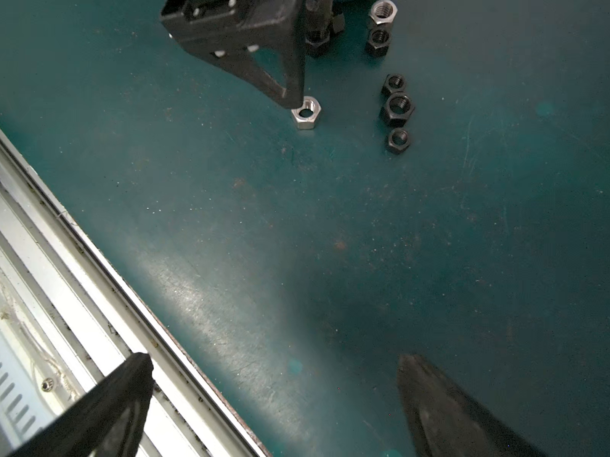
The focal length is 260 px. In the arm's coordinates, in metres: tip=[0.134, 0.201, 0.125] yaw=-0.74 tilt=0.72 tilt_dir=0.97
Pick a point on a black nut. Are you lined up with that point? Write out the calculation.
Black nut: pixel (396, 111)
Where the gripper would land if lowered vertically: (288, 328)
Gap right in the image ≈ 0.100 m
Gap up in the image ≈ 0.174 m
Image right, in the arm's axes = (cos(yaw), sin(yaw)) = (cos(-0.74), sin(-0.74)) = (0.738, -0.674)
Image up, in the arm's axes = (-sin(yaw), cos(yaw)) = (0.674, 0.738)
Move = gap right × image right + gap up × image up = 0.100 × (0.738, -0.674) + 0.174 × (0.674, 0.738) = (0.191, 0.061) m
Target = tip + move = (0.134, 0.201) + (0.191, 0.061) = (0.325, 0.262) m
Distance to move = √(0.191² + 0.061²) = 0.201 m
Lined up (within 0.02 m)? 0.201 ≥ 0.02, so no
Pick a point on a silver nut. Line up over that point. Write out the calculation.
Silver nut: pixel (302, 118)
Where the gripper would land if lowered vertically: (288, 328)
Gap right in the image ≈ 0.016 m
Gap up in the image ≈ 0.171 m
Image right, in the arm's axes = (cos(yaw), sin(yaw)) = (cos(-0.74), sin(-0.74)) = (0.738, -0.674)
Image up, in the arm's axes = (-sin(yaw), cos(yaw)) = (0.674, 0.738)
Move = gap right × image right + gap up × image up = 0.016 × (0.738, -0.674) + 0.171 × (0.674, 0.738) = (0.127, 0.115) m
Target = tip + move = (0.134, 0.201) + (0.127, 0.115) = (0.261, 0.316) m
Distance to move = √(0.127² + 0.115²) = 0.171 m
Lined up already (within 0.02 m)? 0.171 ≥ 0.02, so no
